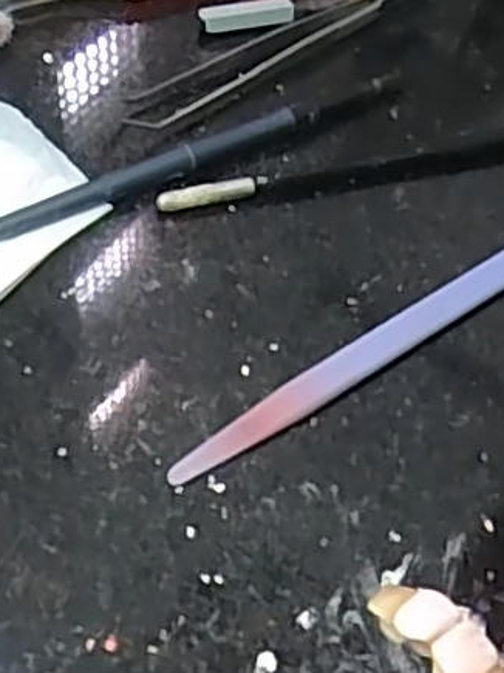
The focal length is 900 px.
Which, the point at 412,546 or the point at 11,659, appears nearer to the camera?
the point at 11,659

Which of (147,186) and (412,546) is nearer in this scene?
(412,546)

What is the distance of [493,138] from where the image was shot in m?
0.280

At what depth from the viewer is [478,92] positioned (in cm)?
29.9

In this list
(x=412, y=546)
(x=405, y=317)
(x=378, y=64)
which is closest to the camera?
(x=412, y=546)

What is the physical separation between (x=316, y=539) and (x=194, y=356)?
54 millimetres

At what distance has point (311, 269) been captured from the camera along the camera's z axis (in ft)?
0.832

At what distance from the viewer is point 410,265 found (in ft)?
0.844

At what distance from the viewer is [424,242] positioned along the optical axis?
0.262m

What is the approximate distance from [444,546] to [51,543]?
8.8 centimetres

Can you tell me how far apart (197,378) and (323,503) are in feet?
0.142

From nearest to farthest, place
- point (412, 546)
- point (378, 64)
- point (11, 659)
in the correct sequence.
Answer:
1. point (11, 659)
2. point (412, 546)
3. point (378, 64)

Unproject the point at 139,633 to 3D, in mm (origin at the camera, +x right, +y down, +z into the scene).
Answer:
(-24, 61, 200)

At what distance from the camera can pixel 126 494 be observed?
0.215 meters

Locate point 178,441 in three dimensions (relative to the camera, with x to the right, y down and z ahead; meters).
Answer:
(-0.018, 0.024, 0.222)

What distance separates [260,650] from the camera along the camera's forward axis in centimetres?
20.1

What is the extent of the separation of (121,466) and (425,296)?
0.093 meters

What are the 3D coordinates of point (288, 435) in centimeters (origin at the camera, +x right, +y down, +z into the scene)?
(0.9, 2.3, 22.6)

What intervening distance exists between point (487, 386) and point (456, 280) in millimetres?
30

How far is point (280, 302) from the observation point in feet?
0.809

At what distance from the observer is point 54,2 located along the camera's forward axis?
29.8cm

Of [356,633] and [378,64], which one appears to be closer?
[356,633]

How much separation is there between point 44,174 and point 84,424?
0.078 m
